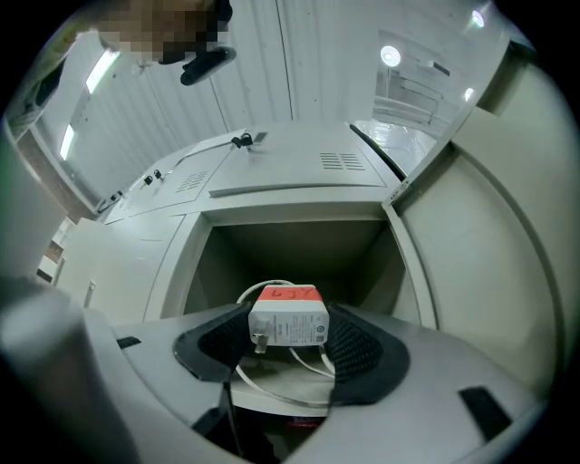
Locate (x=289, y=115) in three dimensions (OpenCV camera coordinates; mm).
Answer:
(-1, -1256, 1181)

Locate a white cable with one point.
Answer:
(255, 381)

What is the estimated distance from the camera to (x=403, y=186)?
0.12 meters

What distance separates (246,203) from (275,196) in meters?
0.04

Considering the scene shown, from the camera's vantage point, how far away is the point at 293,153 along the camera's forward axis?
9.09 inches

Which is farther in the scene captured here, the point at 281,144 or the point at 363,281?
the point at 363,281

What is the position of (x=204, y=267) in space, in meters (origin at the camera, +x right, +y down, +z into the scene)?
(-0.144, 0.056, 0.207)

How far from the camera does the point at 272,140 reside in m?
0.28

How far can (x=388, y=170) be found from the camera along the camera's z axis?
18.5 cm

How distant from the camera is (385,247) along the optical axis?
215 millimetres

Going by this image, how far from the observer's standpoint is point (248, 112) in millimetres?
1157

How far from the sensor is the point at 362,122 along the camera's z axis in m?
0.46

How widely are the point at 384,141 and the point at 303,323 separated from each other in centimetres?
50.8

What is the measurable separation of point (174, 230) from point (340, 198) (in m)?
0.23

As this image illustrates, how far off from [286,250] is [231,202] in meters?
0.16

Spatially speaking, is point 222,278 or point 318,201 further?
point 222,278

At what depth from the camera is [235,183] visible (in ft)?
0.62

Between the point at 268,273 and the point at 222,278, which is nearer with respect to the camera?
the point at 222,278
